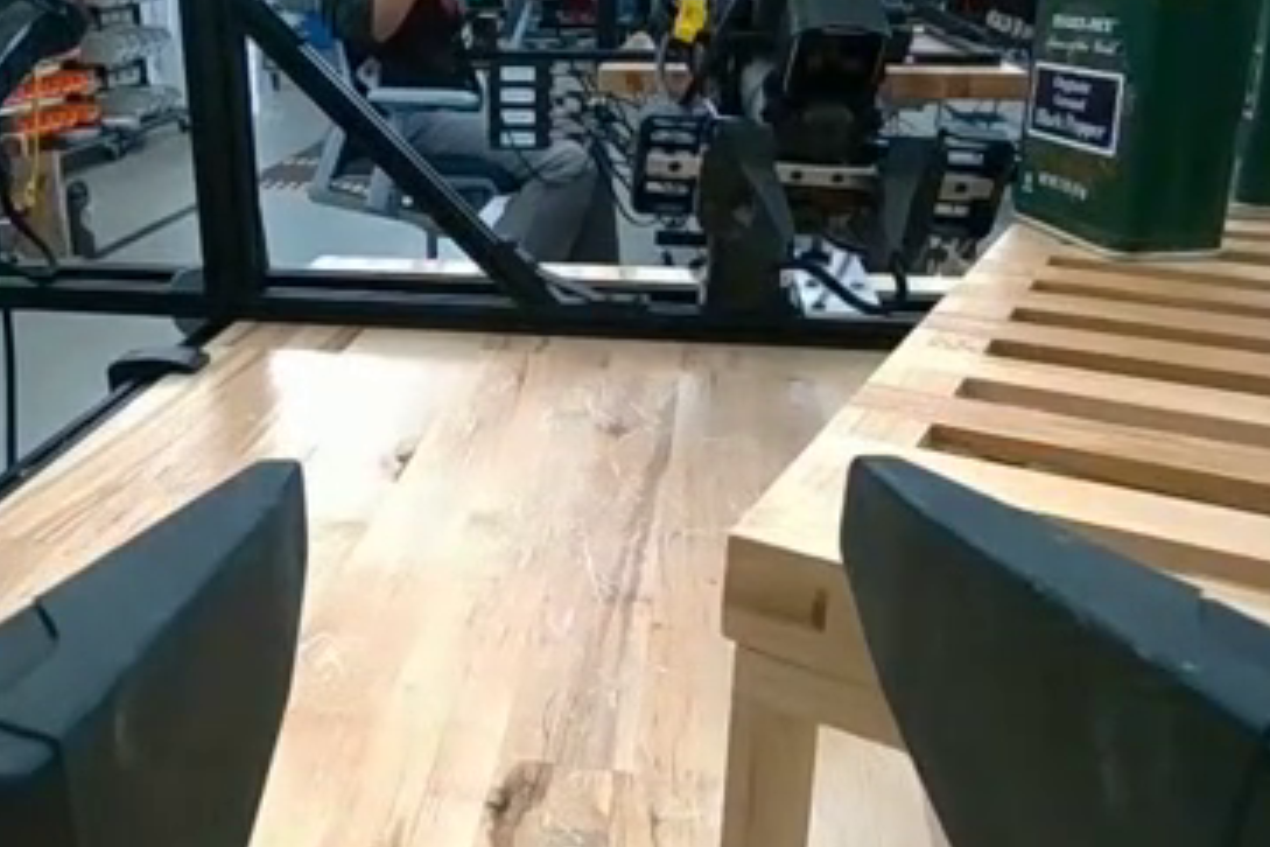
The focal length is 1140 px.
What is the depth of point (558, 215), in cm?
264.5
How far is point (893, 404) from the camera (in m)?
0.206
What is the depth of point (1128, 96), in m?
0.289
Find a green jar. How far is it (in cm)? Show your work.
Position in the image: (1152, 1)
Edge pixels: (1033, 78), (1241, 102)
Apparent size = sqrt((1241 - 1033)^2 + (102 - 78)^2) = 209 px
Physical size ≈ 5.3 cm
Distance = focal length * physical size / apparent size = 1140 * 5.3 / 209 = 28.9 cm
